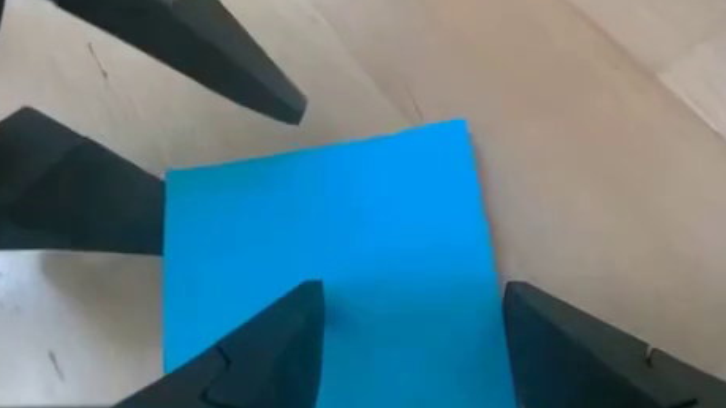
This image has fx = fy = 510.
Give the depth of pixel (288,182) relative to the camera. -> about 127 millimetres
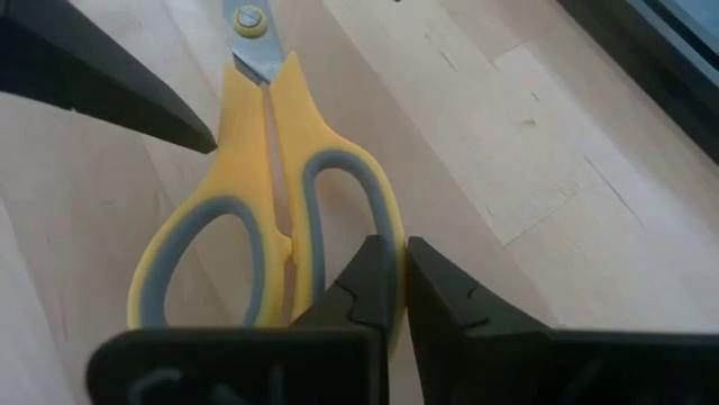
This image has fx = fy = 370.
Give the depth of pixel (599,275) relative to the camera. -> about 130 millimetres
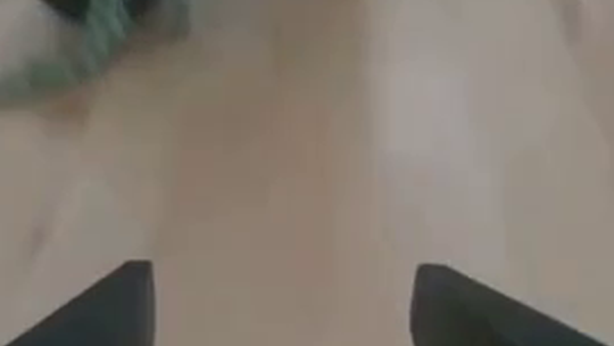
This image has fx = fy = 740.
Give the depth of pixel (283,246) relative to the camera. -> about 293 millimetres
